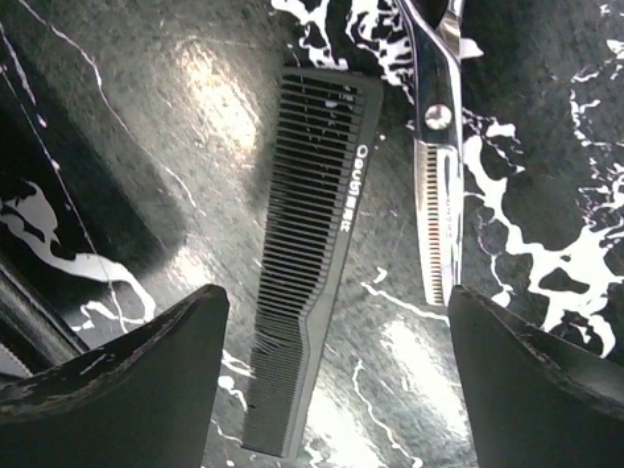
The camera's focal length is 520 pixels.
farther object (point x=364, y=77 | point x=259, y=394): Point x=259, y=394
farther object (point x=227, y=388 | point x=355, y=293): Point x=227, y=388
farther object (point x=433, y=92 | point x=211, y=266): Point x=211, y=266
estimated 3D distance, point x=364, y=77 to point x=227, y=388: 145 mm
